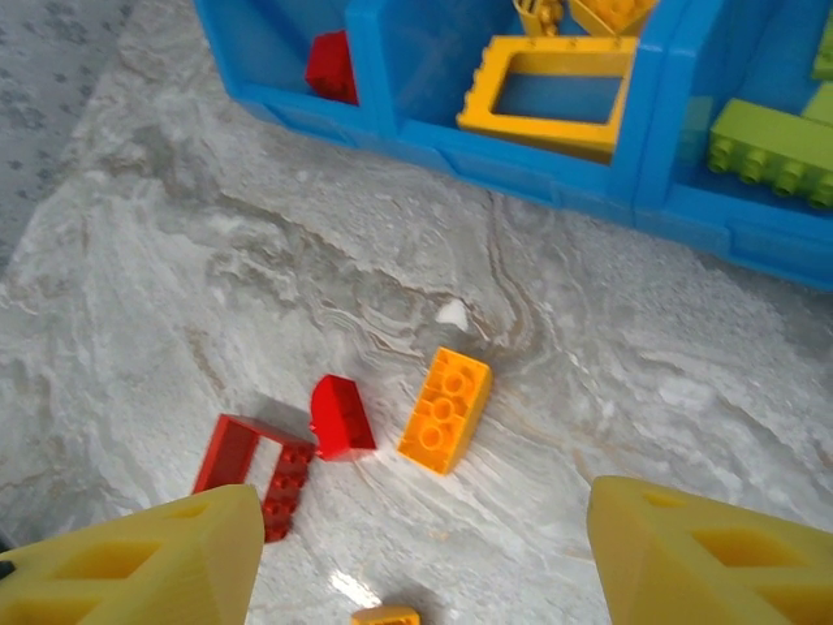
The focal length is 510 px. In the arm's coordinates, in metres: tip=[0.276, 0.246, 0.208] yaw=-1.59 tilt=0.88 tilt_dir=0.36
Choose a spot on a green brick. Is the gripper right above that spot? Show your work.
Green brick: at (768, 137)
Spot straight below the gripper: (580, 499)
Gap right in the image ≈ 0.111 m
Gap up in the image ≈ 0.154 m
Image right, in the arm's axes = (cos(yaw), sin(yaw)) = (cos(-1.59), sin(-1.59)) = (-0.019, -1.000)
Image up, in the arm's axes = (-sin(yaw), cos(yaw)) = (1.000, -0.019)
Move = gap right × image right + gap up × image up = 0.111 × (-0.019, -1.000) + 0.154 × (1.000, -0.019) = (0.152, -0.114) m
Goal = tip + move = (0.276, 0.246) + (0.152, -0.114) = (0.428, 0.132) m
Distance to move = √(0.152² + (-0.114)²) = 0.190 m
Lined up (within 0.02 m)? 0.190 ≥ 0.02, so no
